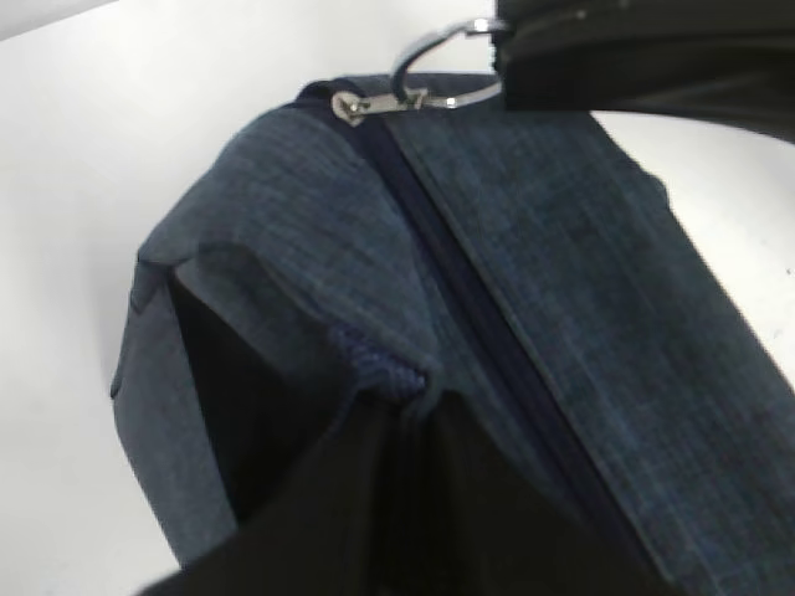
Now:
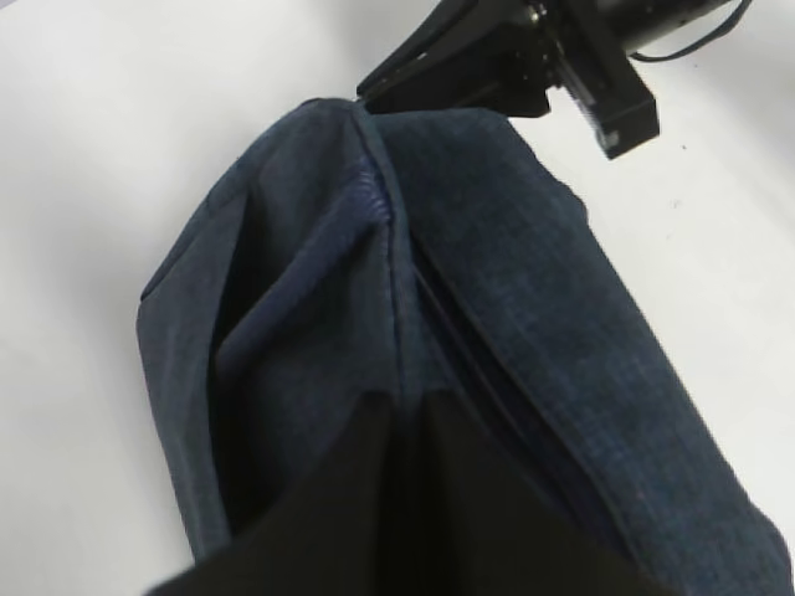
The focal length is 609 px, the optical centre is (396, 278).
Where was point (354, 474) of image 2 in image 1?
on the gripper
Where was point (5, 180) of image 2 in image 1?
[101, 268]
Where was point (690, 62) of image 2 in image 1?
out of view
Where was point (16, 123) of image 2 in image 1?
[130, 214]
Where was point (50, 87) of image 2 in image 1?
[174, 188]
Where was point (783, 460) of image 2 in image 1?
out of view
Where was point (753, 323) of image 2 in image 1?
out of view
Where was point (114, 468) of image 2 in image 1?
out of view
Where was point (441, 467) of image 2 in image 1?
on the gripper
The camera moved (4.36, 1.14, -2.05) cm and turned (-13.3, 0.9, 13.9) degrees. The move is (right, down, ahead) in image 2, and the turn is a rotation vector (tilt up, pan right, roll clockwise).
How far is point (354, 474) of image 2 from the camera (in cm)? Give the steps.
Same point in image 1: it moves with the camera, so can't triangulate
Depth ≈ 8.5 cm
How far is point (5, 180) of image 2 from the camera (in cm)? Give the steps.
Same point in image 1: (101, 268)
Lens distortion: small
Without the rotation = (101, 268) rotated by (13.3, -0.9, -13.9) degrees = (73, 200)
Shift in x = 73 - 5 = 68 px
Pixels from centre = 73 - 396 = -323 px
Depth = (focal length · move right - pixels from centre · move ahead) / shift = (609 · 4.36 - (-323) · (-2.05)) / 68 = (2655.24 - 662.15) / 68 = 1993.09 / 68 = 29.3 cm
